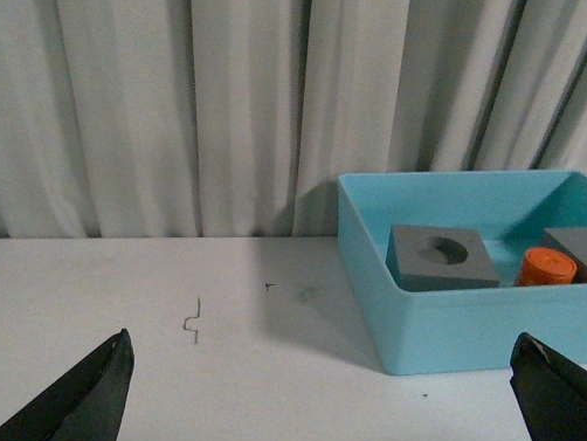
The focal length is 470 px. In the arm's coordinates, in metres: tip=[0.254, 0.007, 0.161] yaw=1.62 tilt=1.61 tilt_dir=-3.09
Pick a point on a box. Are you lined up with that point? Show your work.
Box: at (432, 338)
Spot straight below the gripper: below the picture
Offset right in the picture: about 0.137 m
Offset up in the picture: about 0.232 m
Picture right, in the arm's axes = (cos(yaw), sin(yaw)) = (cos(1.62), sin(1.62)) = (-0.049, 0.999)
Picture up, in the arm's axes = (-sin(yaw), cos(yaw)) = (-0.999, -0.049)
Move = offset right * picture right + offset up * picture up = 0.137 * (-0.049, 0.999) + 0.232 * (-0.999, -0.049) = (-0.238, 0.125) m
Target = tip + move = (0.254, 0.007) + (-0.238, 0.125) = (0.016, 0.132) m
Length of the move = sqrt((-0.238)^2 + 0.125^2) = 0.269 m
Lined up (within 0.02 m)? 0.269 >= 0.02, so no
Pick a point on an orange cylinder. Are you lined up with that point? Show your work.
Orange cylinder: at (546, 267)
Spot straight below the gripper: below the picture
Offset right in the picture: about 0.255 m
Offset up in the picture: about 0.289 m
Picture right, in the arm's axes = (cos(yaw), sin(yaw)) = (cos(1.62), sin(1.62)) = (-0.049, 0.999)
Picture up, in the arm's axes = (-sin(yaw), cos(yaw)) = (-0.999, -0.049)
Move = offset right * picture right + offset up * picture up = 0.255 * (-0.049, 0.999) + 0.289 * (-0.999, -0.049) = (-0.301, 0.241) m
Target = tip + move = (0.254, 0.007) + (-0.301, 0.241) = (-0.047, 0.248) m
Length of the move = sqrt((-0.301)^2 + 0.241^2) = 0.386 m
Lined up (within 0.02 m)? 0.386 >= 0.02, so no
